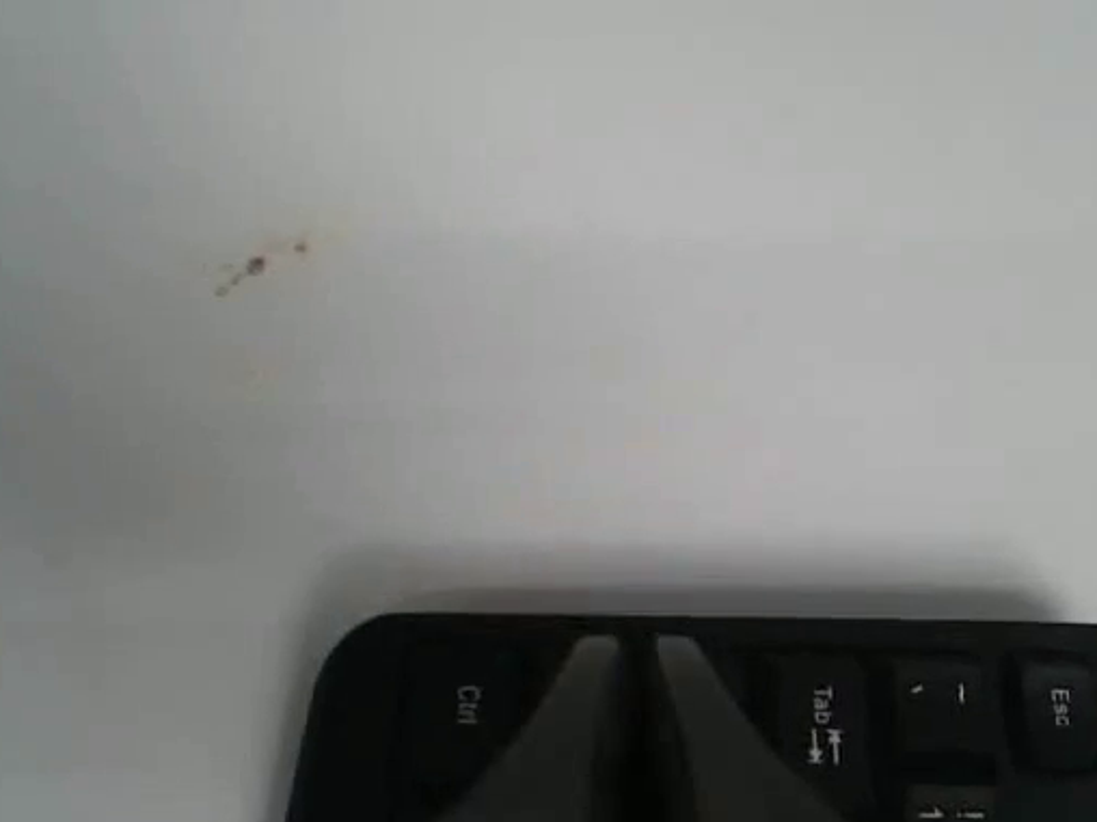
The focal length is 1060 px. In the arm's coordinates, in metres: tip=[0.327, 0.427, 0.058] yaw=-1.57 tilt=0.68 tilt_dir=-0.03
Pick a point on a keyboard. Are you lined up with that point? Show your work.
Keyboard: at (1000, 754)
Going straight down, the gripper lands at: (613, 795)
Error right in the picture ≈ 0.061 m
Error up in the picture ≈ 0.007 m
Picture right, in the arm's axes = (cos(yaw), sin(yaw)) = (cos(-1.57), sin(-1.57)) = (0.001, -1.000)
Picture up, in the arm's axes = (-sin(yaw), cos(yaw)) = (1.000, 0.001)
Move = error right × picture right + error up × picture up = 0.061 × (0.001, -1.000) + 0.007 × (1.000, 0.001) = (0.007, -0.061) m
New position = tip + move = (0.327, 0.427) + (0.007, -0.061) = (0.334, 0.366) m
Distance to move = √(0.007² + (-0.061)²) = 0.061 m
Lined up (within 0.02 m)? 0.061 ≥ 0.02, so no
